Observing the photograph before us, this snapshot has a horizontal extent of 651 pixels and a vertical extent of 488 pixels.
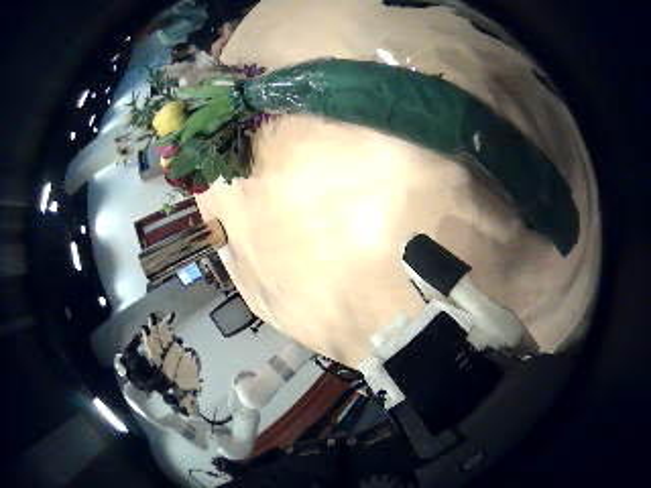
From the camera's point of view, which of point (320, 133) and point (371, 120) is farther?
point (320, 133)

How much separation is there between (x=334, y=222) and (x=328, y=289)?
10.3 centimetres

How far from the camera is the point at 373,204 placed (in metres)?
0.122

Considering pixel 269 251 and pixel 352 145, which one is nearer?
pixel 352 145

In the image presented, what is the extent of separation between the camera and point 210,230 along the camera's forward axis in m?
0.406

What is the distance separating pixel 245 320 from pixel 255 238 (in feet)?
6.617

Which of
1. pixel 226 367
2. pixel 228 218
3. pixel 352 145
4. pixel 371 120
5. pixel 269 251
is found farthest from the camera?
pixel 226 367

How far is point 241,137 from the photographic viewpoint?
0.159 m

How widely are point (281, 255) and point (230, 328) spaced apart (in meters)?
2.107

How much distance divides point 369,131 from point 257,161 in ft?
0.537

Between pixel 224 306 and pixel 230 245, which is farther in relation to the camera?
pixel 224 306

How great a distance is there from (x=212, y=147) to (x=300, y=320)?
1.192ft

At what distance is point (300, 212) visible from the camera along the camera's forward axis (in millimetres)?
182

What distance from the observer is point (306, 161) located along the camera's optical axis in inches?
5.72

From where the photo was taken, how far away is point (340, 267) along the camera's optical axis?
0.579ft

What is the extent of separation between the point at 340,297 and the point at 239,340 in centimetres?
245.8

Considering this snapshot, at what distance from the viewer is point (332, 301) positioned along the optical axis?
8.54 inches

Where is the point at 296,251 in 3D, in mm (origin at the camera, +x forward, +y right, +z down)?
(221, -36, 15)

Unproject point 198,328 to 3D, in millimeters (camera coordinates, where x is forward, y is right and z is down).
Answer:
(1749, -1876, 1351)

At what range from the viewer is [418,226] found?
105 mm

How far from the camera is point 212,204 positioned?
0.434 m

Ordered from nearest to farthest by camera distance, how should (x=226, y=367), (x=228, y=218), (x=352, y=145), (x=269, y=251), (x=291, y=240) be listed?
1. (x=352, y=145)
2. (x=291, y=240)
3. (x=269, y=251)
4. (x=228, y=218)
5. (x=226, y=367)

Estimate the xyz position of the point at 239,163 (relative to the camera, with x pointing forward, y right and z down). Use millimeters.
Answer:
(184, -113, -106)
